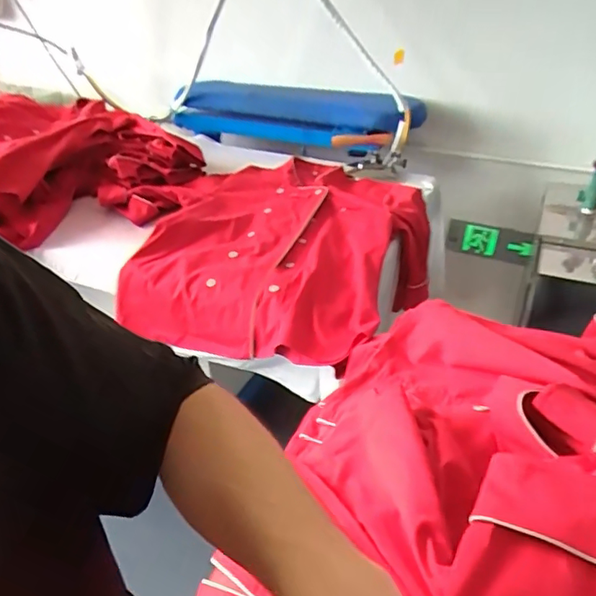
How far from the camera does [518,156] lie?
1.56 meters

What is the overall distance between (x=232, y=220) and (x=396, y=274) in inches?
16.46

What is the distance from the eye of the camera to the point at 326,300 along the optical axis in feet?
3.38

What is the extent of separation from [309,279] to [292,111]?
0.73 metres

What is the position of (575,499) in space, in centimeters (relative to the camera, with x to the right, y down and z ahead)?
(21.1, 15.3, 39.9)

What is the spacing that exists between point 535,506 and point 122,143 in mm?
1301

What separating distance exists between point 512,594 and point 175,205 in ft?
3.67

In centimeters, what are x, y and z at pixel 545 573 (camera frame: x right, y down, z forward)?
(17.3, 19.3, 36.8)

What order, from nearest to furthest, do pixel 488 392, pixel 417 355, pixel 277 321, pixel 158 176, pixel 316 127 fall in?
pixel 488 392
pixel 417 355
pixel 277 321
pixel 158 176
pixel 316 127

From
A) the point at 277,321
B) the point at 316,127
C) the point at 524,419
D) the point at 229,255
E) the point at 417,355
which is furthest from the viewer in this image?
the point at 316,127

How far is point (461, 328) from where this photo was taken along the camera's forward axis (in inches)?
28.21

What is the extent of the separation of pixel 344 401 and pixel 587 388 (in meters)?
0.27

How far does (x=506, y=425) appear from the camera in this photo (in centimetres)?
56.8

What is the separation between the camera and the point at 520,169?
5.271ft

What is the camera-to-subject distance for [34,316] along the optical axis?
0.26 m

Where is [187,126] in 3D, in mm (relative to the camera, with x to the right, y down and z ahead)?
(-360, -559, 1711)

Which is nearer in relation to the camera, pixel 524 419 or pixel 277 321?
pixel 524 419

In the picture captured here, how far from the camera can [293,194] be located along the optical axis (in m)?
1.34

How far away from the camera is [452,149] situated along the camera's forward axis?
1.52m

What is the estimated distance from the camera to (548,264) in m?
1.31

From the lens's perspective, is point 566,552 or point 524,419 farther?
point 524,419

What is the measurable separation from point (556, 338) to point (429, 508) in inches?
14.80

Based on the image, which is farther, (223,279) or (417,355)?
(223,279)
